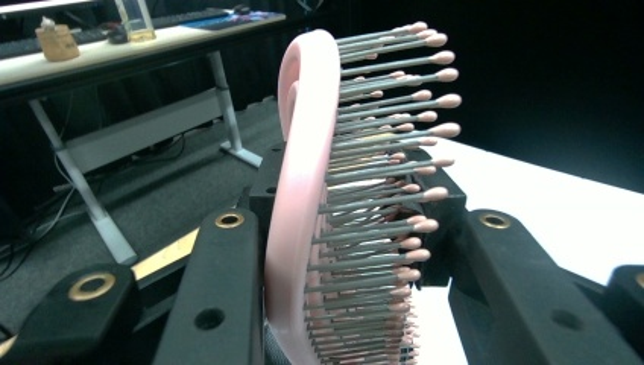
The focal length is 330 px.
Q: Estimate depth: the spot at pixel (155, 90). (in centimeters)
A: 175 cm
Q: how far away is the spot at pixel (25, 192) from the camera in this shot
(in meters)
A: 1.56 m
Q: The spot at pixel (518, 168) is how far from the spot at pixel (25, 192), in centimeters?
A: 201 cm
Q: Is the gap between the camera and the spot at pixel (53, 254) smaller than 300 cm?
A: yep
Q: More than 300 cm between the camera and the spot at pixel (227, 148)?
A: nope
